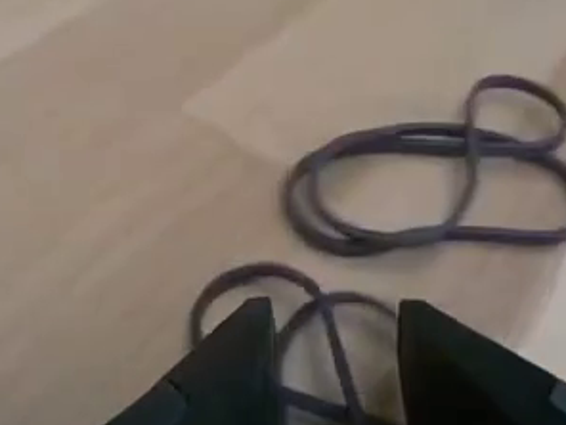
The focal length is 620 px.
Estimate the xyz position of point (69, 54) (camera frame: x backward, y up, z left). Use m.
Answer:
(-0.162, 0.041, 0.056)

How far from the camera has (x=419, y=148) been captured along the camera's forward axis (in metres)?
0.152

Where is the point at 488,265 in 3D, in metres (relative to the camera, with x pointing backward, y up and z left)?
(-0.132, -0.011, -0.044)

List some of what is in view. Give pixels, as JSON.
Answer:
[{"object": "dark rubber band", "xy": [312, 343]}]

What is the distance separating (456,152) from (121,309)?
8.8 cm

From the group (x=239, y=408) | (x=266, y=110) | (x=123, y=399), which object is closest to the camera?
(x=239, y=408)

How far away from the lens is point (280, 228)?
13.2cm

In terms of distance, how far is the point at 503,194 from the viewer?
146 mm

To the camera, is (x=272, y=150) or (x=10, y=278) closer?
(x=10, y=278)

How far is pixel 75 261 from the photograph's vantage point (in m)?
0.122

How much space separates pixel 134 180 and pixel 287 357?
53mm

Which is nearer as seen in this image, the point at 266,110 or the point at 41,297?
the point at 41,297

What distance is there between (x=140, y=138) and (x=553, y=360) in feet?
0.329

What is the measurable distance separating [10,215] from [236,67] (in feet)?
0.229

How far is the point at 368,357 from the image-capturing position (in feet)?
0.378

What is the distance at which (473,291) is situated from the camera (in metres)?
0.128

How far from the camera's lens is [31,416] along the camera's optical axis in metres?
0.102

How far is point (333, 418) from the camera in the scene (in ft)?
0.349
